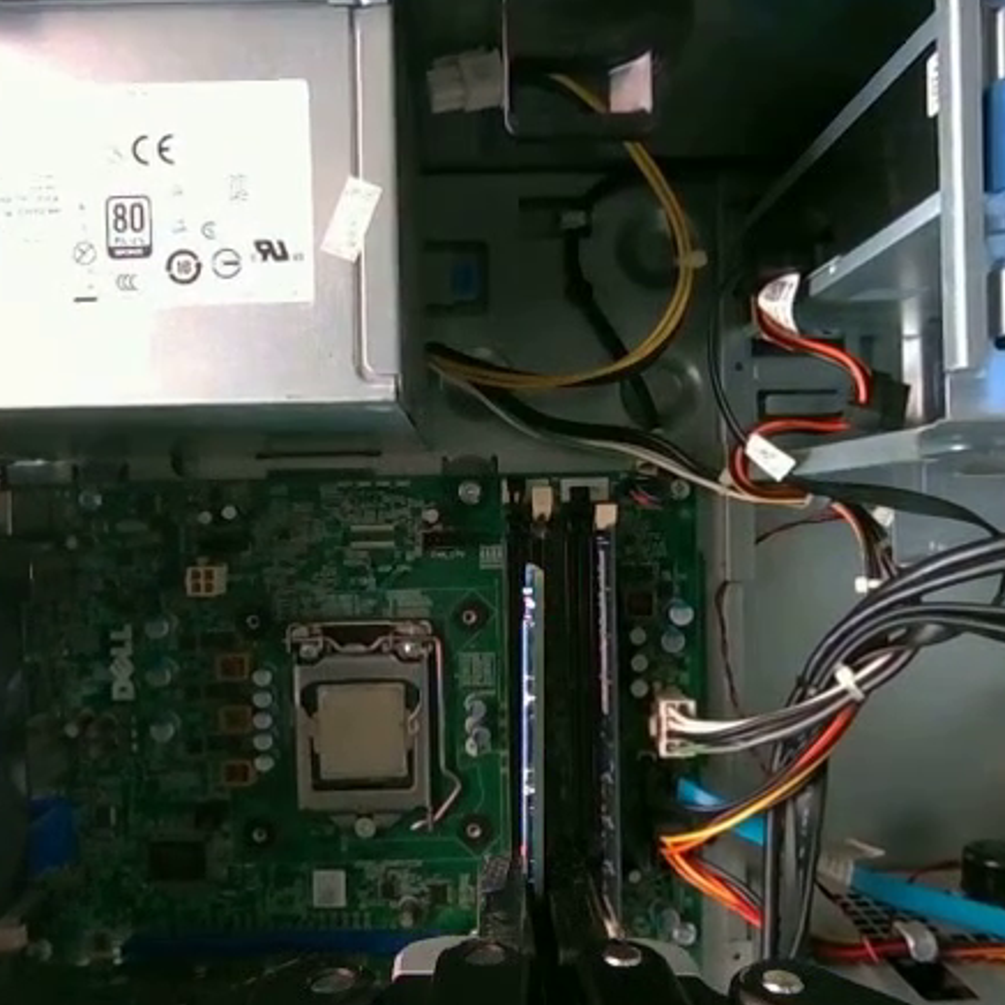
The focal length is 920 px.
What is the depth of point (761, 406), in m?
0.324
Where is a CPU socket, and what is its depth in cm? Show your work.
Position in the image: (367, 678)
Endpoints: (365, 623), (365, 814)
Apparent span = 814 − 623 = 191 px
Real span ≈ 6.6 cm
Distance from the camera = focal length × real span ÷ apparent span = 920 × 6.6 ÷ 191 = 31.8 cm
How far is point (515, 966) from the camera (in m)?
0.101
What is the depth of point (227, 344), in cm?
17.5
